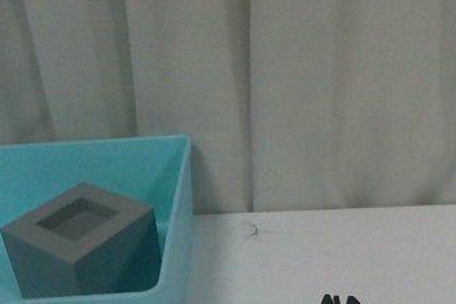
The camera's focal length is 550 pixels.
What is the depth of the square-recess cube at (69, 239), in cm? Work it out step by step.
Actual span ≈ 12.4 cm
Endpoints: (5, 244), (157, 234)
Span in the image = √((157 - 5)² + (244 - 234)²) = 152 px
Distance = focal length · actual span / span in the image = 550 · 12.4 / 152 = 44.9 cm
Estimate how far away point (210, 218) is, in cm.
60.4
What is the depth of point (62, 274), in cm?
42.4
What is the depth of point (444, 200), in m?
0.620
